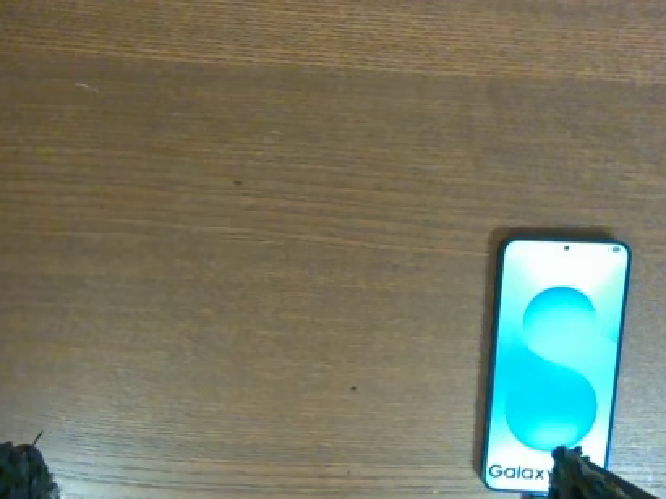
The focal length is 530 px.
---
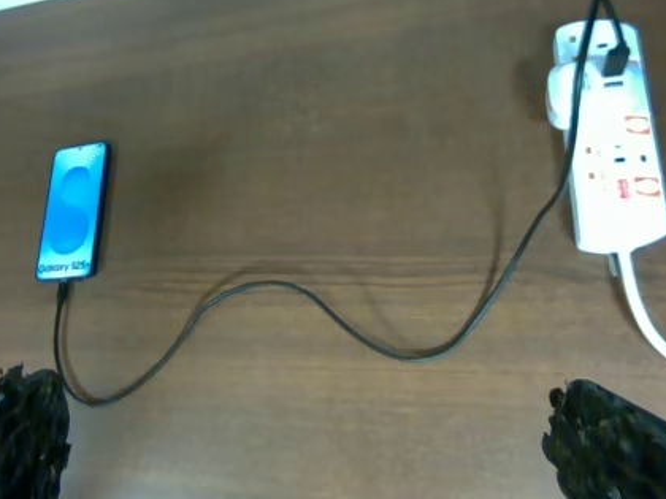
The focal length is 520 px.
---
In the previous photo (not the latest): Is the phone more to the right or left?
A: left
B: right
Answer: B: right
